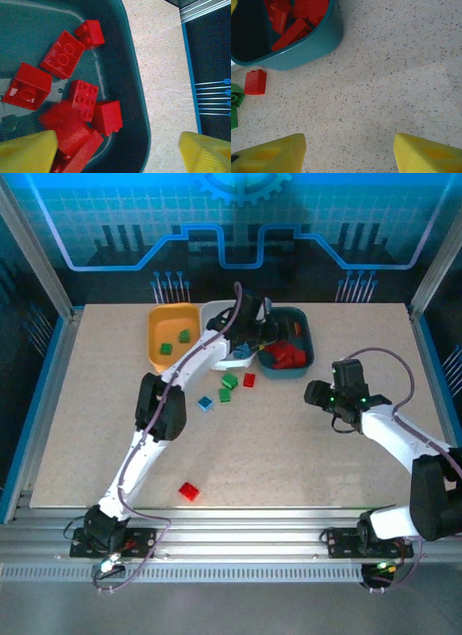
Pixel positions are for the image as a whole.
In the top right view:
1. Is the target, the red brick seen at (x=255, y=82), left or right of where the fingers are?
left
2. Still short of the red brick seen at (x=255, y=82) after the jaws advance 90 mm straight ahead?
Yes.
